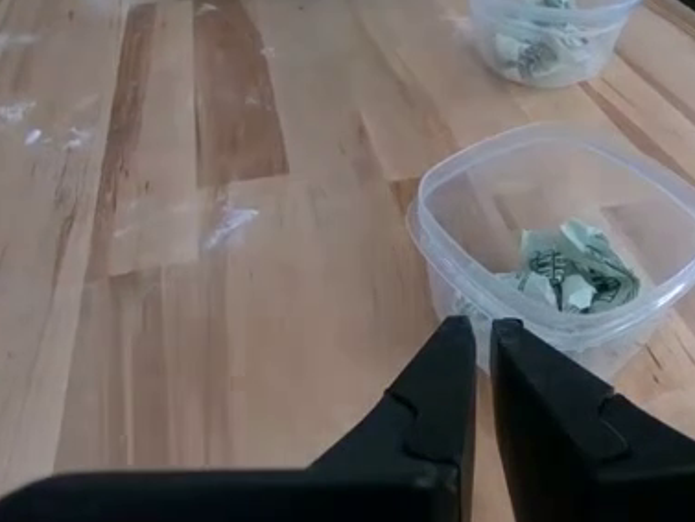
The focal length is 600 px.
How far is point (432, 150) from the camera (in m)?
0.309
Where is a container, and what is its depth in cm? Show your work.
Pixel: (572, 34)
Edge pixels: (471, 16), (629, 16)
Apparent size = 629 - 471 = 158 px
Real size ≈ 8.9 cm
Distance from the camera = focal length × real size / apparent size = 600 × 8.9 / 158 = 33.8 cm
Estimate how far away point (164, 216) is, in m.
0.266
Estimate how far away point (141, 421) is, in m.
0.193
